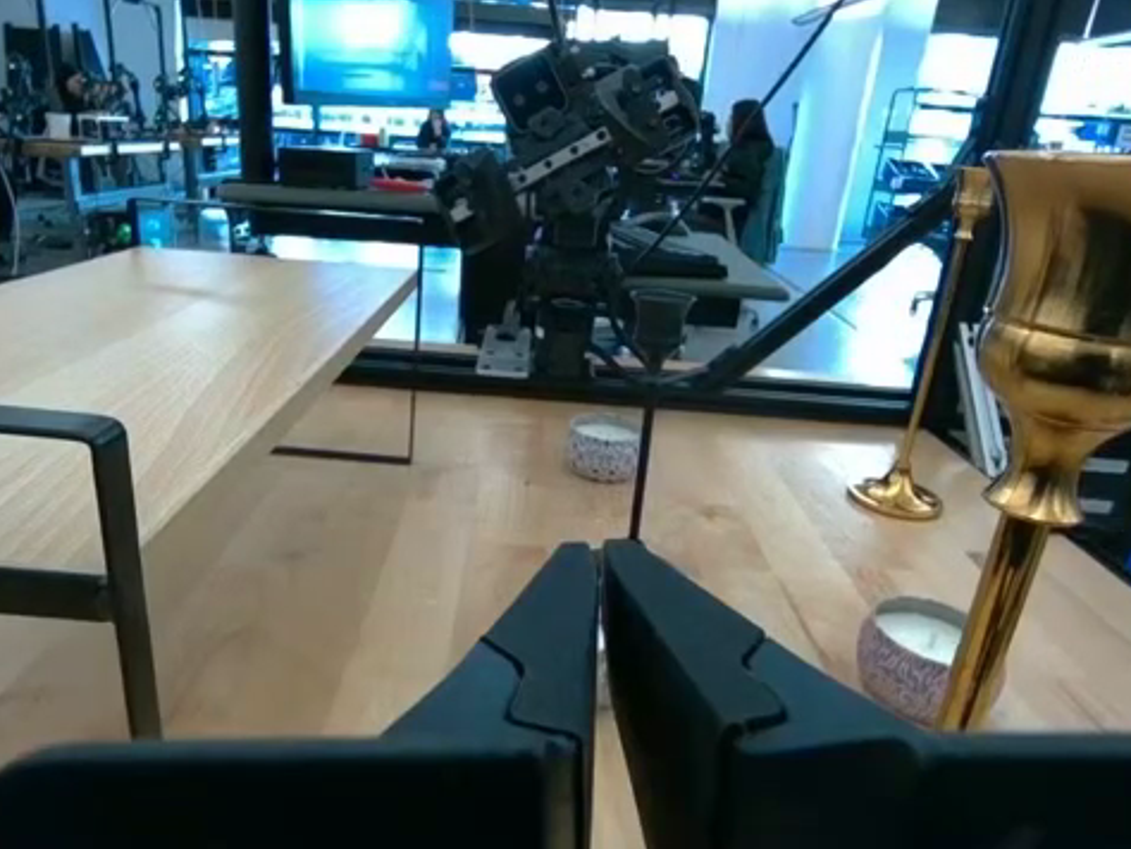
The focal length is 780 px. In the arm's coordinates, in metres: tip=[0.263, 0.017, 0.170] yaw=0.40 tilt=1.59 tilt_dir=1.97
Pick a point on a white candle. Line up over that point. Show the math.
White candle: at (924, 635)
Spot straight below the gripper: below the picture
Error right in the picture ≈ 0.197 m
Error up in the picture ≈ 0.226 m
Picture right, in the arm's axes = (cos(yaw), sin(yaw)) = (cos(0.40), sin(0.40)) = (0.921, 0.389)
Picture up, in the arm's axes = (-sin(yaw), cos(yaw)) = (-0.389, 0.921)
Move = error right × picture right + error up × picture up = 0.197 × (0.921, 0.389) + 0.226 × (-0.389, 0.921) = (0.094, 0.285) m
Goal = tip + move = (0.263, 0.017) + (0.094, 0.285) = (0.357, 0.302) m
Distance to move = √(0.094² + 0.285²) = 0.300 m
Lined up to begin with (within 0.02 m)? 0.300 ≥ 0.02, so no
